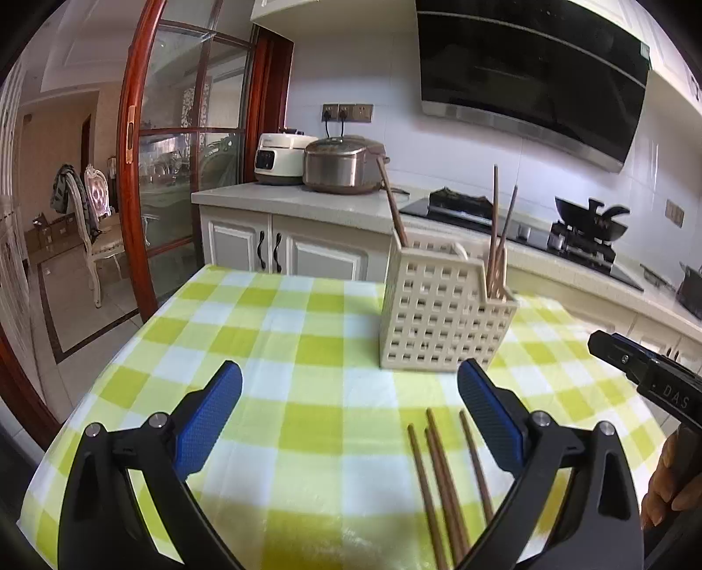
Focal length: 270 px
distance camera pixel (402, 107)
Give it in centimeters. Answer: It's 97.8 cm away.
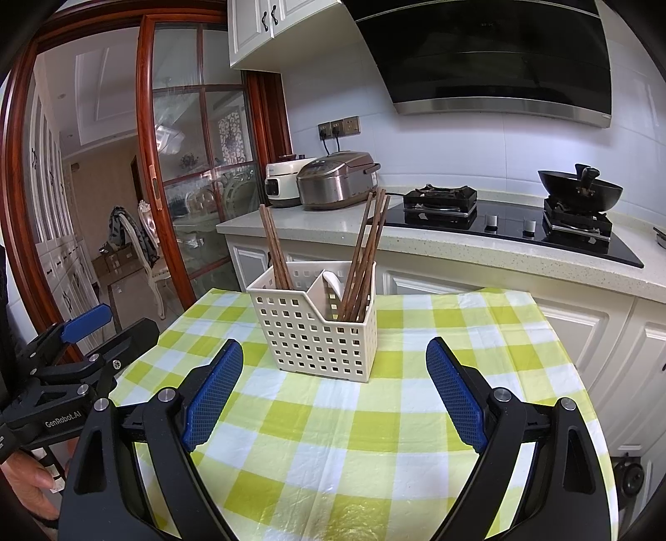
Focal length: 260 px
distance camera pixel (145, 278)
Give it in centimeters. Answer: It's 319.1 cm away.
